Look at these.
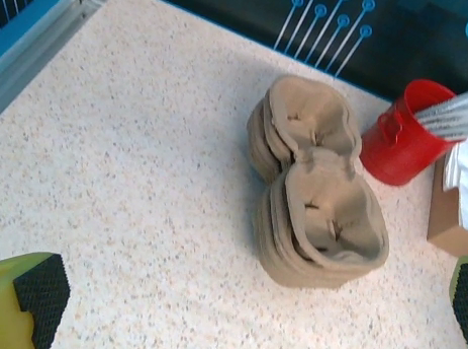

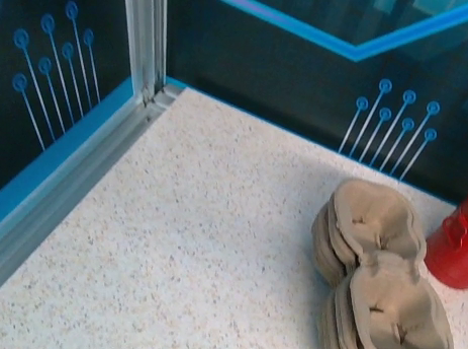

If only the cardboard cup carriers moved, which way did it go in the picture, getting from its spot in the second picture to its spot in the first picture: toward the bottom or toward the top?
toward the top

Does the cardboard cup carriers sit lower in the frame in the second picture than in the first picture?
yes

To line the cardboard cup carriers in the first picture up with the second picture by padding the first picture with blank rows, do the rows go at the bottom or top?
top

